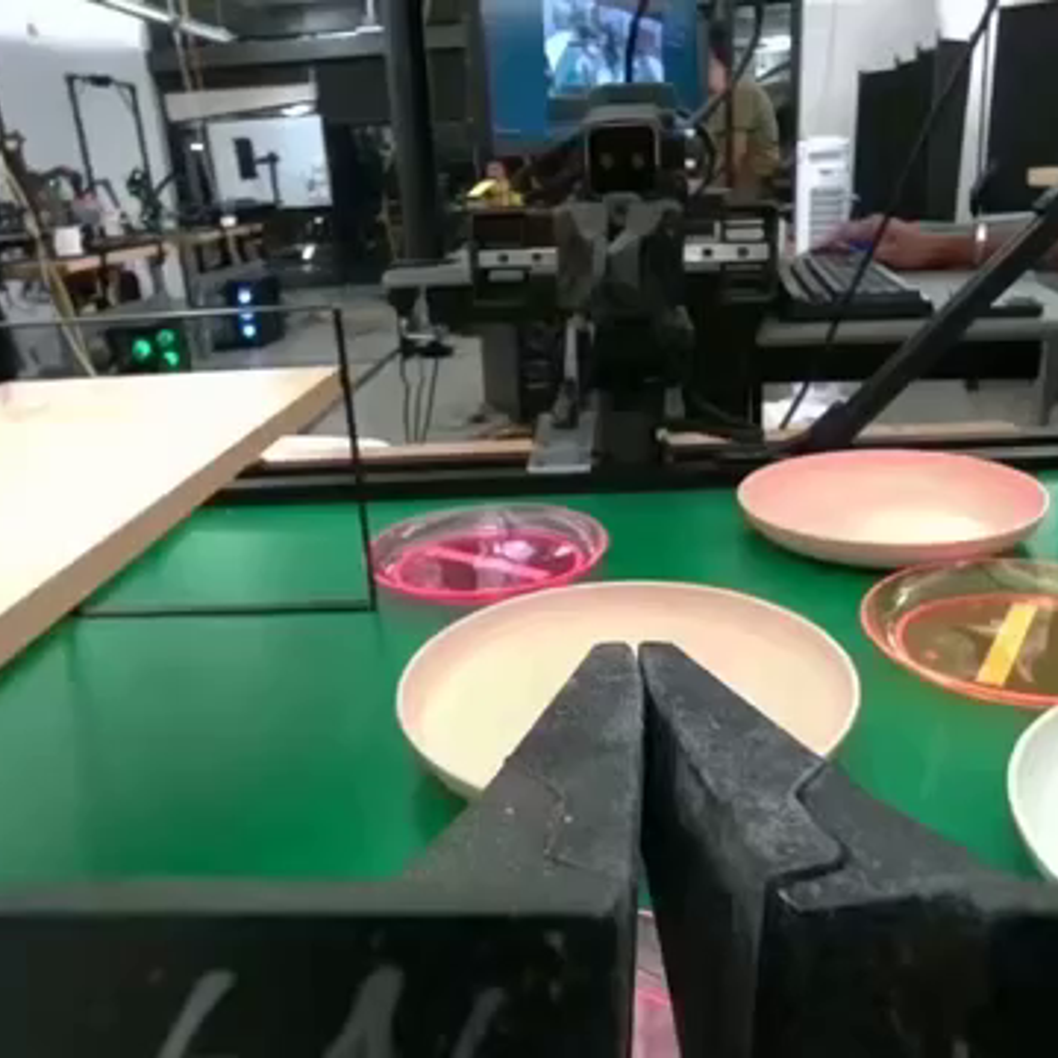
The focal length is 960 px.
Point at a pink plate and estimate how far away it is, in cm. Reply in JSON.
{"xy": [859, 509], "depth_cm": 67.3}
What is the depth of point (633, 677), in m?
0.097
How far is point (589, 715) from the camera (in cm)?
8.6
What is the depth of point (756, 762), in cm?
7.6
